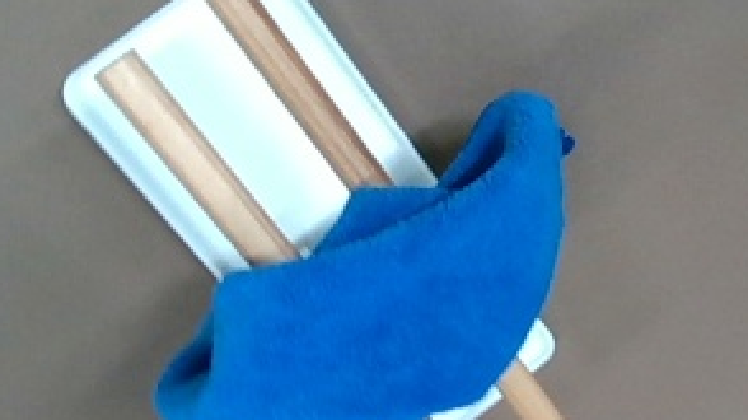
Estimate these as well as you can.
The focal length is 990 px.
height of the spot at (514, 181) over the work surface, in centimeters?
13.1 centimeters.
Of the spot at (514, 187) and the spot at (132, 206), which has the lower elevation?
The spot at (132, 206).
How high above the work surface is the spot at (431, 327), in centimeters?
15.3 centimeters.
